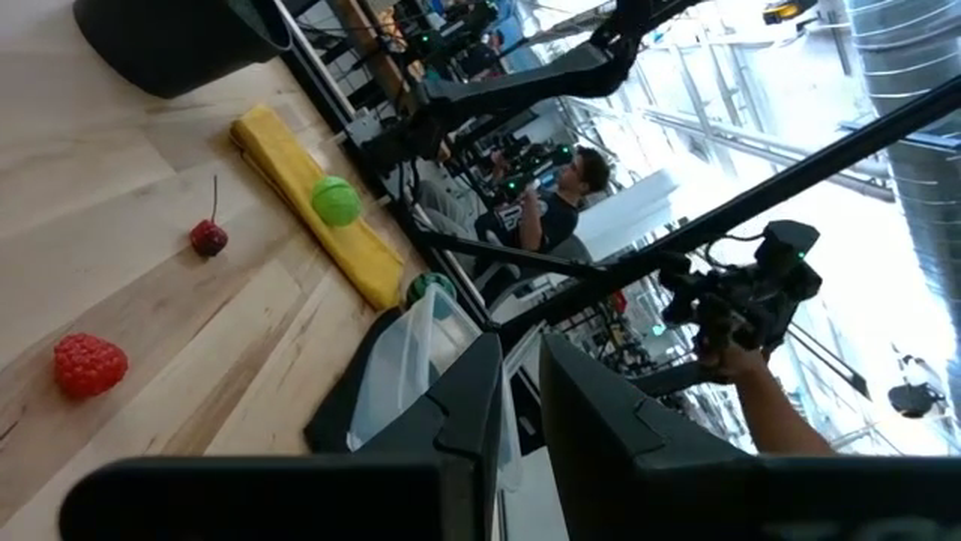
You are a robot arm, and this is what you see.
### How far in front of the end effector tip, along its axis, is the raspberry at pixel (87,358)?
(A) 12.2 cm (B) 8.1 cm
(B) 8.1 cm

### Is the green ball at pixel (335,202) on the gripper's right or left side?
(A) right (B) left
(B) left

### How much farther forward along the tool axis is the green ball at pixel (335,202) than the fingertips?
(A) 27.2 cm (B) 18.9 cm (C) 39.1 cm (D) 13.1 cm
(C) 39.1 cm

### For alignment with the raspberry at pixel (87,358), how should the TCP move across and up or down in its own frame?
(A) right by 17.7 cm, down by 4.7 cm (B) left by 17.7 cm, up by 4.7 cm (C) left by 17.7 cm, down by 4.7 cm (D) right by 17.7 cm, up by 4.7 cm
(C) left by 17.7 cm, down by 4.7 cm

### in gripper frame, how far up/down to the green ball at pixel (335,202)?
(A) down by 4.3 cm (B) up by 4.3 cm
(A) down by 4.3 cm

